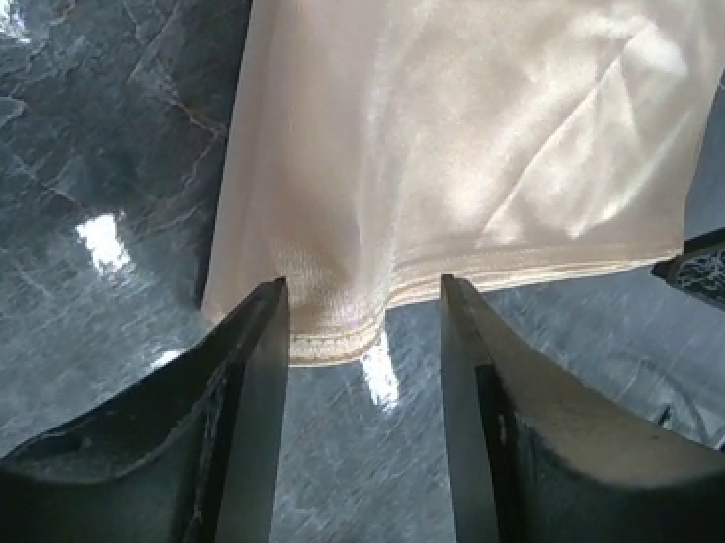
Find the depth of the spot at (141, 271). In cm, please.
roughly 16.7 cm
Compute the norm of the vector from the spot at (563, 386) to the spot at (641, 117). In cm, please.
roughly 21.8 cm
Camera distance of the spot at (641, 117) (cm)?
roughly 28.5 cm
distance camera the spot at (36, 312)
In cm, please.
roughly 15.4 cm
For this image, determine the depth of the spot at (427, 516). In cm, please.
roughly 30.8 cm
Determine whether the spot at (563, 386) or the spot at (141, 48) is closer to the camera.
the spot at (563, 386)
Give me the range from the camera to the spot at (64, 164). In cm, please.
roughly 14.4 cm
